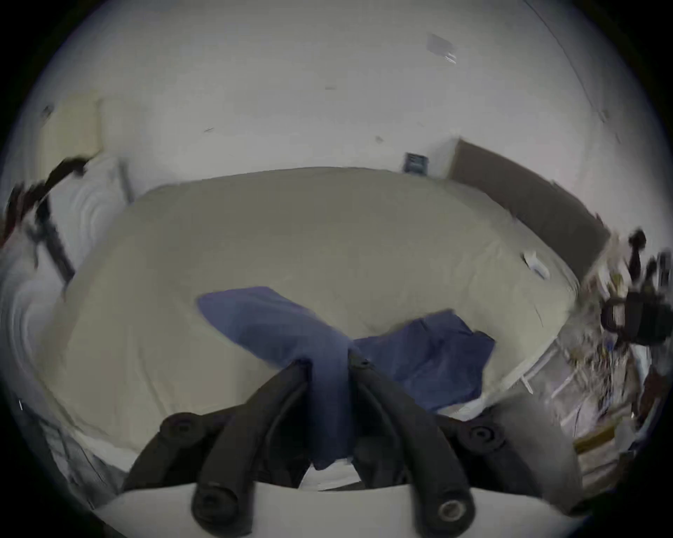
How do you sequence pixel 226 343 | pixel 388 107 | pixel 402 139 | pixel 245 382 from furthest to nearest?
pixel 402 139, pixel 388 107, pixel 226 343, pixel 245 382

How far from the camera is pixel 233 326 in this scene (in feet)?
0.876

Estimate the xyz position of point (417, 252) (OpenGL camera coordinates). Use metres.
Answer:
(0.201, 0.045, -0.470)

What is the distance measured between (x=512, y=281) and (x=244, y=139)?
1.302 metres

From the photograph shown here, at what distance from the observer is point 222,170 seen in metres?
0.908

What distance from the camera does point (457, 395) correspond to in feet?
0.657

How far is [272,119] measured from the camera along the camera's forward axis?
0.810 metres

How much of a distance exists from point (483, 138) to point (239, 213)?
179.9 centimetres

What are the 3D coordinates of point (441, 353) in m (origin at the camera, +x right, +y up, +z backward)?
(0.139, -0.111, -0.227)

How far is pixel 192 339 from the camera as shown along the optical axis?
249 mm

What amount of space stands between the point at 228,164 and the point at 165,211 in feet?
1.641

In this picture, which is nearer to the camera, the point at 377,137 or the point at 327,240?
the point at 327,240

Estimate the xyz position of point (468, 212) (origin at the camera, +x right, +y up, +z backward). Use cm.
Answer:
(56.6, 24.7, -71.1)

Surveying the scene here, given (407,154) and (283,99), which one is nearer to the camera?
(283,99)

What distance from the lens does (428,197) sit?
2.569ft

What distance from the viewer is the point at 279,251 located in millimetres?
423

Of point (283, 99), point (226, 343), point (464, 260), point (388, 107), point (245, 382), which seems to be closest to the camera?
point (245, 382)

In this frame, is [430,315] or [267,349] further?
[430,315]

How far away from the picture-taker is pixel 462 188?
0.961 meters

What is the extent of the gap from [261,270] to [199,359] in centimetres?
20.4

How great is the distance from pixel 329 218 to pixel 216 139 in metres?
0.866

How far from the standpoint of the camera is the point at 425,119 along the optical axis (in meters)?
0.958

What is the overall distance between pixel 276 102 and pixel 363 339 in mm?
1128
